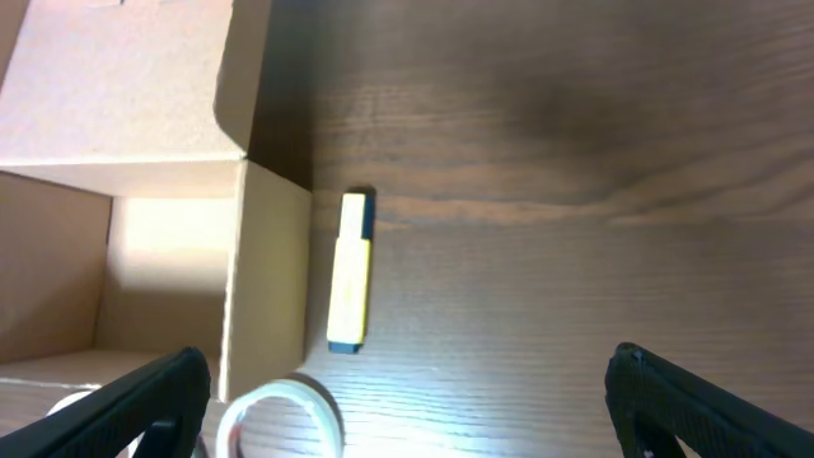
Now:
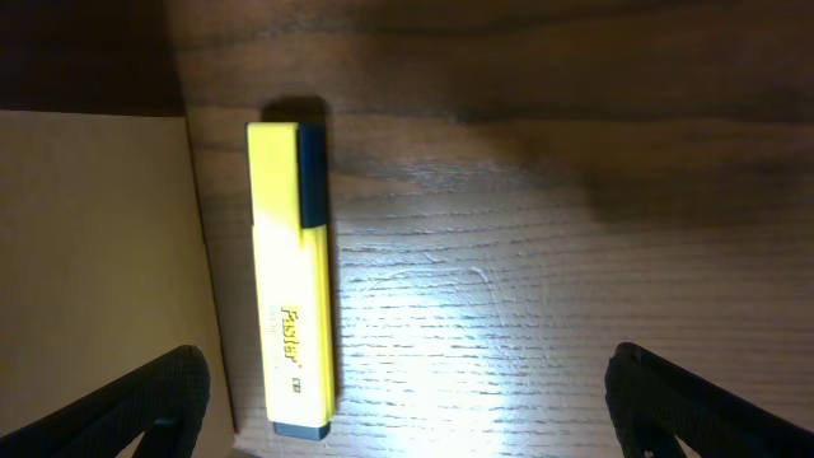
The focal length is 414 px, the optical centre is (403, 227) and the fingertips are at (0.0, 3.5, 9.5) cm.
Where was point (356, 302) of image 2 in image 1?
[380, 282]
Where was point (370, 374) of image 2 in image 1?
[384, 323]
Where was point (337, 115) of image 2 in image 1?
[380, 195]
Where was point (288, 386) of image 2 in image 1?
[341, 320]
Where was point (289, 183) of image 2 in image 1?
[359, 217]
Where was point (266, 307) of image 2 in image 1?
[338, 277]
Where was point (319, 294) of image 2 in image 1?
[364, 273]
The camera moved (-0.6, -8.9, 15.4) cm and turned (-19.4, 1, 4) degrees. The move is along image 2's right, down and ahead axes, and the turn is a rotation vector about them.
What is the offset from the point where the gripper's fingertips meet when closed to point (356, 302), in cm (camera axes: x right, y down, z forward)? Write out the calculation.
Same point in image 1: (380, 282)
Lens distortion: small
Without the rotation = (380, 282) rotated by (19.4, -1, -4) degrees = (371, 142)
Shift in y = 142 - 302 = -160 px
Pixels from centre = 142 - 227 = -85 px
Depth = (focal length · move down - pixels from centre · move ahead) / shift = (414 · (-8.9) - (-85) · 15.4) / (-160) = (-3684.6 - (-1309)) / (-160) = -2375.6 / (-160) = 14.8 cm
Right of the camera = (x - centre x) · depth / focal length = (356 - 403) · 14.8 / 414 = -1.7 cm
Down from the camera = (y - centre y) · depth / focal length = (302 - 227) · 14.8 / 414 = 2.7 cm
From the fingertips = (right, down, depth) - fingertips = (-1.7, 2.7, 14.8) - (0.0, 3.5, 9.5) = (-1.7, -0.8, 5.3) cm
Is that point where the fingertips would close? no
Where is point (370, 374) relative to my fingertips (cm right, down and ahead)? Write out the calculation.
Same point in image 1: (384, 323)
Lens distortion: small
Without the rotation = (384, 323) rotated by (19.4, -1, -4) degrees = (379, 182)
Shift in y = 182 - 374 = -192 px
Pixels from centre = 182 - 227 = -45 px
Depth = (focal length · move down - pixels from centre · move ahead) / shift = (414 · (-8.9) - (-45) · 15.4) / (-192) = (-3684.6 - (-693)) / (-192) = -2991.6 / (-192) = 15.6 cm
Right of the camera = (x - centre x) · depth / focal length = (370 - 403) · 15.6 / 414 = -1.2 cm
Down from the camera = (y - centre y) · depth / focal length = (374 - 227) · 15.6 / 414 = 5.5 cm
From the fingertips = (right, down, depth) - fingertips = (-1.2, 5.5, 15.6) - (0.0, 3.5, 9.5) = (-1.2, 2.0, 6.1) cm
Is that point where the fingertips would close? no
